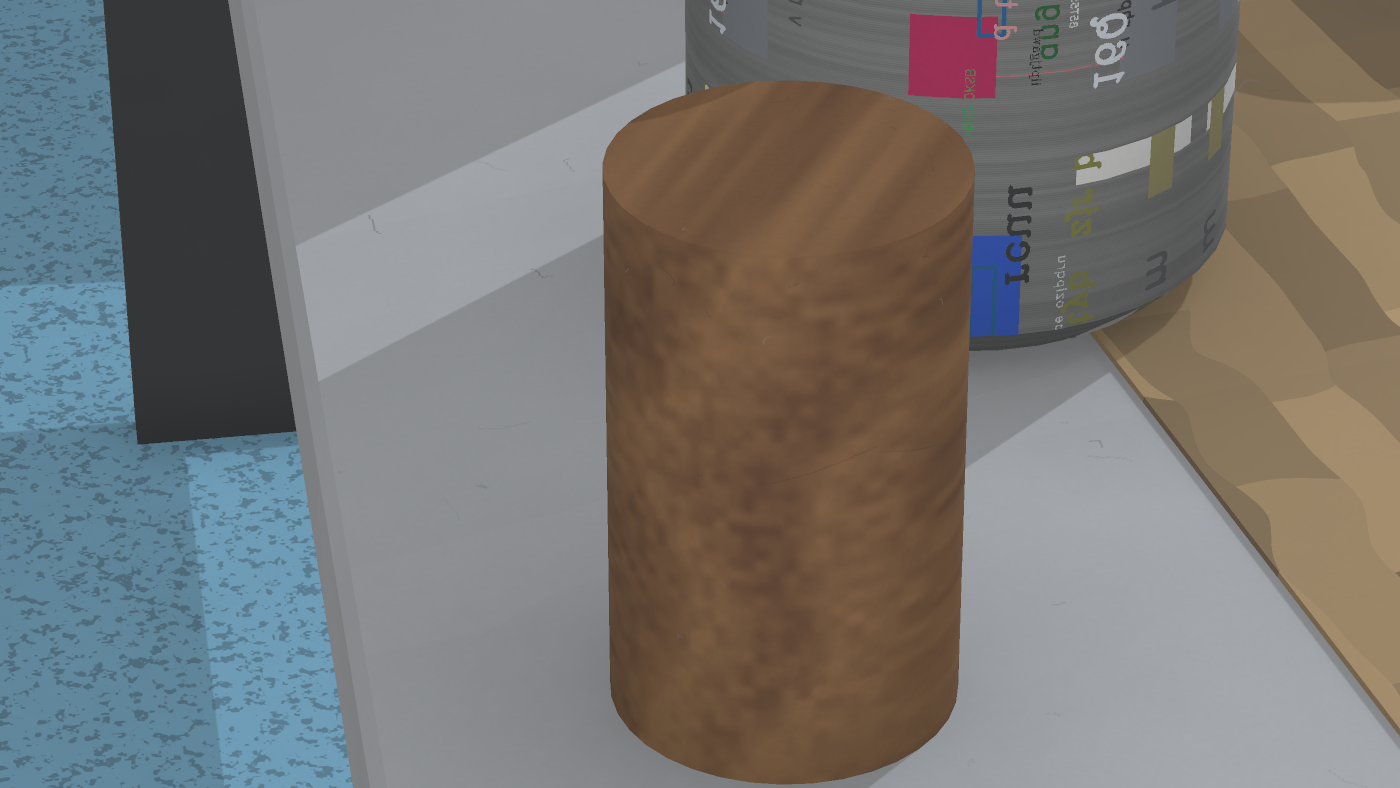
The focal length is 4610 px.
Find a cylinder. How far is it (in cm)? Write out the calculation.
Location: (786, 426)
Edges: (606, 435), (966, 429)
Apparent size = sqrt((966 - 606)**2 + (435 - 429)**2) = 360 px
True size ~ 4.5 cm
Depth = focal length * true size / apparent size = 4610 * 4.5 / 360 = 57.6 cm
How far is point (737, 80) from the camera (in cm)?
67.0
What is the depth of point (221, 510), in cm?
198.3
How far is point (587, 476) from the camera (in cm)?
65.2
